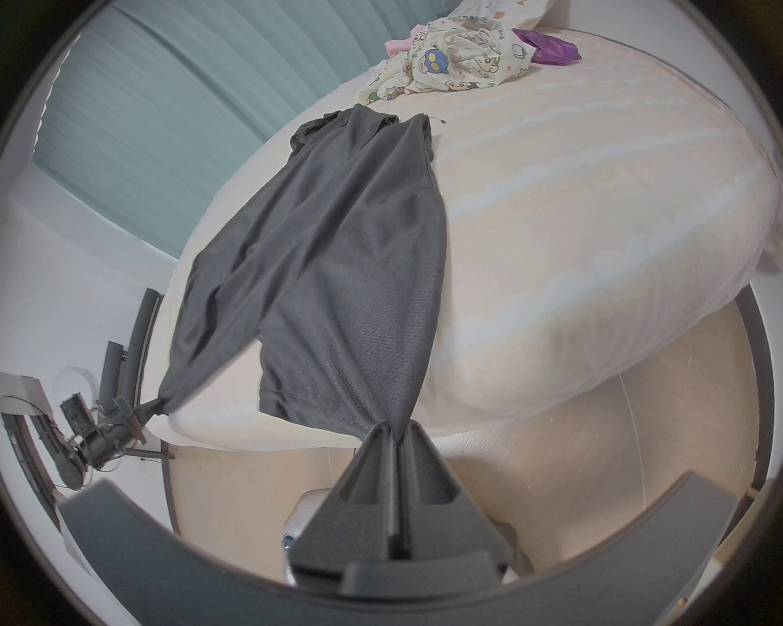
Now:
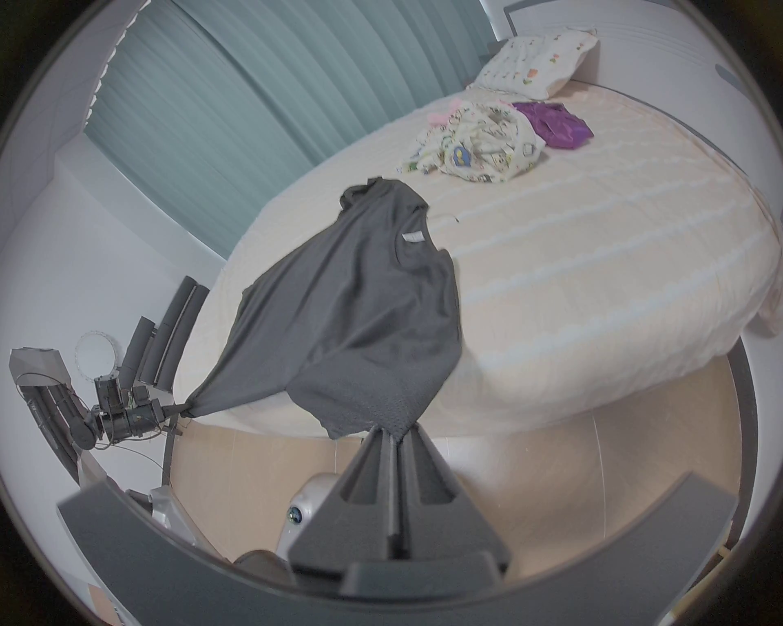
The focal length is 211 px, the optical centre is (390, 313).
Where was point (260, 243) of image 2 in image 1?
[208, 228]
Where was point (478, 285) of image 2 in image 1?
[504, 178]
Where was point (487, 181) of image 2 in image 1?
[472, 87]
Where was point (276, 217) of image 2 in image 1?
[225, 198]
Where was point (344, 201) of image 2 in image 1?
[296, 142]
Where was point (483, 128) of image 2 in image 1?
[459, 33]
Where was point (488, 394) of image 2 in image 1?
[571, 358]
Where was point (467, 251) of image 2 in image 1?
[470, 144]
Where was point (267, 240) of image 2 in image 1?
[215, 221]
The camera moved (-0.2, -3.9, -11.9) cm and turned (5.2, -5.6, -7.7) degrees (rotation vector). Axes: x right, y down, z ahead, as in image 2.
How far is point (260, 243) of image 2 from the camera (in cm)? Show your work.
In image 1: (208, 228)
Lens distortion: too large to triangulate
Estimated depth ≈ 81.5 cm
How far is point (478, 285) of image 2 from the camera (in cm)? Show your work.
In image 1: (504, 178)
Lens distortion: too large to triangulate
Estimated depth ≈ 23.9 cm
